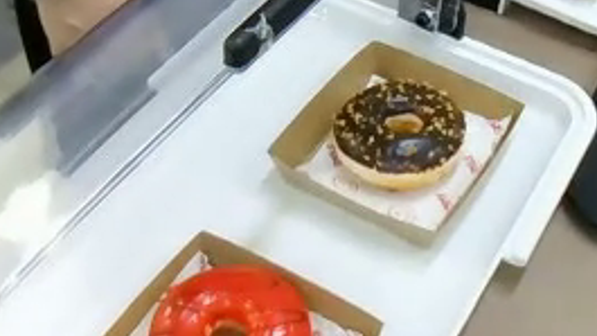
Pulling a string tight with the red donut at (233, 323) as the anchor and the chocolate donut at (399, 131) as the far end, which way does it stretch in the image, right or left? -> Right.
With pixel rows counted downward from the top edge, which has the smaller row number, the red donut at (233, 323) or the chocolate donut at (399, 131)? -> The chocolate donut.
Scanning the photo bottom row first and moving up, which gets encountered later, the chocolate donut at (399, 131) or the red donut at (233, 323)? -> The chocolate donut.
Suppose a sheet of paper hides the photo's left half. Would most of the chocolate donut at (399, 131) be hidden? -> No.
